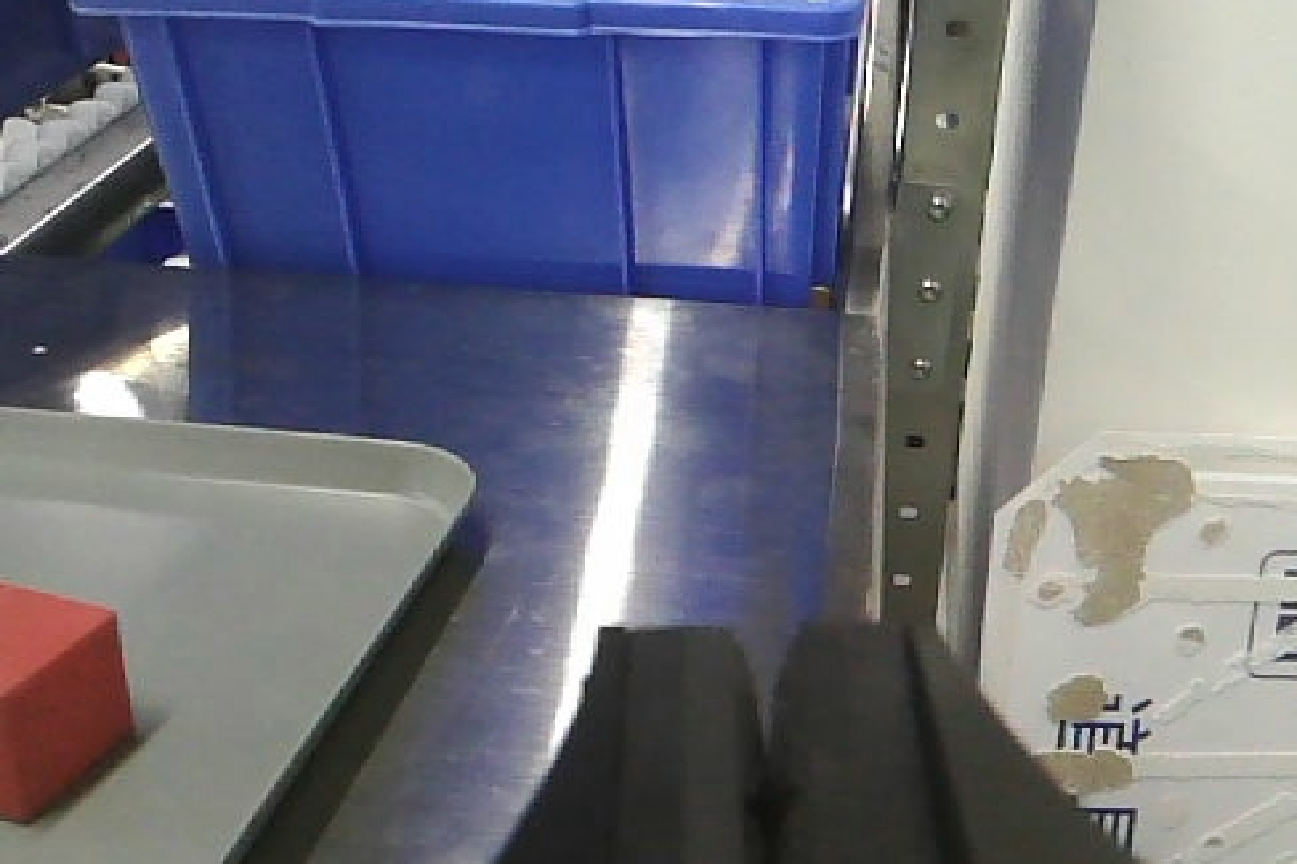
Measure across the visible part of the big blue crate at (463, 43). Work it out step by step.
Real span: about 33.1 cm
Opposite edges: (126, 24), (850, 66)
Span in the image = sqrt((850 - 126)^2 + (66 - 24)^2) = 725 px
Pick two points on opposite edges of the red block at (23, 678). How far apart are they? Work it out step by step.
Real span: about 5.6 cm
Opposite edges: (23, 588), (23, 820)
Span in the image = 820 - 588 = 232 px
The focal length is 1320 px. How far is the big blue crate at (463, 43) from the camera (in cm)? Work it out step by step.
Distance = focal length * real span / span in the image = 1320 * 33.1 / 725 = 60.3 cm
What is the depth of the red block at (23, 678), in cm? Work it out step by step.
Distance = focal length * real span / span in the image = 1320 * 5.6 / 232 = 31.9 cm
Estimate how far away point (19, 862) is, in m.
0.303
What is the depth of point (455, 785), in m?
0.339
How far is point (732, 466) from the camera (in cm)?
49.7
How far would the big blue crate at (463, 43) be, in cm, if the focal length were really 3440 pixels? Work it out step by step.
Distance = focal length * real span / span in the image = 3440 * 33.1 / 725 = 157.1 cm
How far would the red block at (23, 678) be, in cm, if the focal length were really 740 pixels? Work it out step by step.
Distance = focal length * real span / span in the image = 740 * 5.6 / 232 = 17.9 cm
